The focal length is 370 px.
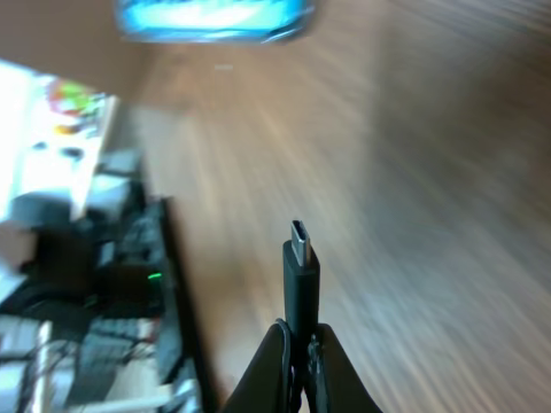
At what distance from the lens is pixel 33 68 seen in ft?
2.313

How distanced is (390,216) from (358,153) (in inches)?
1.97

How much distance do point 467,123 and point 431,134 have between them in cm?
2.0

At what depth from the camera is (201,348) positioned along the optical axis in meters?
0.380

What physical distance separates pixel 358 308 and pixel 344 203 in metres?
0.065

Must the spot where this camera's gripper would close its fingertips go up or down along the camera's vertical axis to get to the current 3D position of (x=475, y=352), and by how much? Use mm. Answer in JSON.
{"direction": "down", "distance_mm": 29}

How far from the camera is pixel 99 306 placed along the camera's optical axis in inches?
14.67

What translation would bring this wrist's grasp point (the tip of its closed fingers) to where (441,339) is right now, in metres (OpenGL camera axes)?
(0.071, -0.028, -0.075)

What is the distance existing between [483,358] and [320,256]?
118mm

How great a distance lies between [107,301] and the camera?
1.238 feet

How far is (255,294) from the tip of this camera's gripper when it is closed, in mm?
222

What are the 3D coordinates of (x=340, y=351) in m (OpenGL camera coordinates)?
(0.013, -0.030, -0.075)

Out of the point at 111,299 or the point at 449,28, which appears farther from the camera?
the point at 111,299

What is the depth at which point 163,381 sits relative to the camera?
1.184 ft

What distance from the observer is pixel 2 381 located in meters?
1.569

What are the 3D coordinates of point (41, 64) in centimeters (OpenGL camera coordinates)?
(-42.6, 26.0, -70.8)

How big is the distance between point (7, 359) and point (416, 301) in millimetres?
1777

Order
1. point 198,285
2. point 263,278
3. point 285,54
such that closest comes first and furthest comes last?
point 263,278 → point 285,54 → point 198,285

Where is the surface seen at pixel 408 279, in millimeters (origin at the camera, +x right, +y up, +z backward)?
(69, -38, -190)

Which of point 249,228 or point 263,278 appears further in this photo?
point 249,228

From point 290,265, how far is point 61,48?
79.5 centimetres

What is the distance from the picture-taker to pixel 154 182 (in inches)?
24.15

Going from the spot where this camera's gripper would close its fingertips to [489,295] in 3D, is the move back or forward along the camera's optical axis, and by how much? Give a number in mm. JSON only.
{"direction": "forward", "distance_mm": 59}

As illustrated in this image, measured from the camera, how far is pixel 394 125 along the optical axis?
21.2cm

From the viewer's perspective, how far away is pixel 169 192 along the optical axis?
54.3 centimetres

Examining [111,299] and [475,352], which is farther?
[111,299]

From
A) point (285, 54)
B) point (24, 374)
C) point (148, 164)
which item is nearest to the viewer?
point (285, 54)
